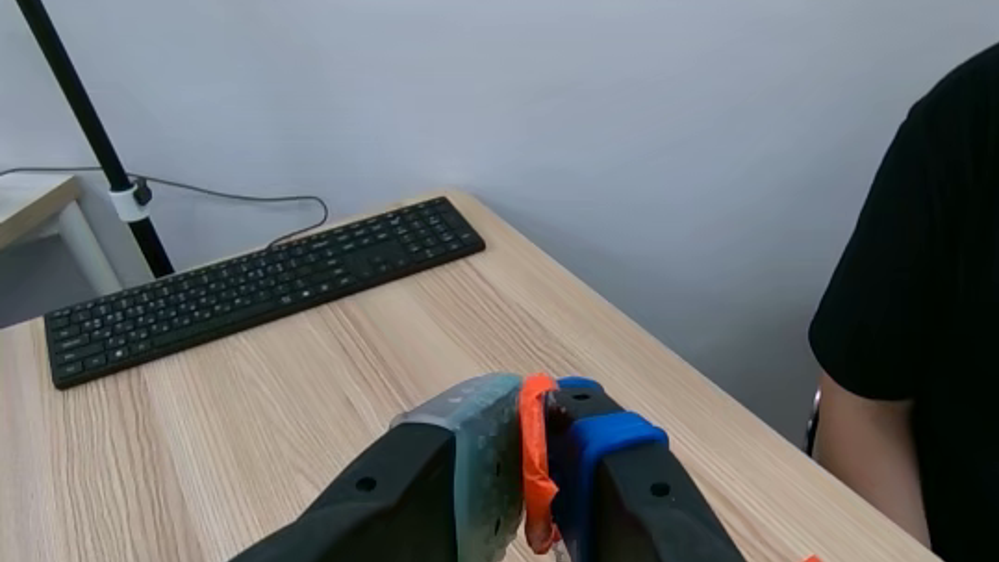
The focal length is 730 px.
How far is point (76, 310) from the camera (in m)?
0.695
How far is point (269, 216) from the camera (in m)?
0.963
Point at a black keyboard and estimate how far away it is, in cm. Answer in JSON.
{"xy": [130, 327], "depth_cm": 67.6}
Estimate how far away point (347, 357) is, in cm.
65.6
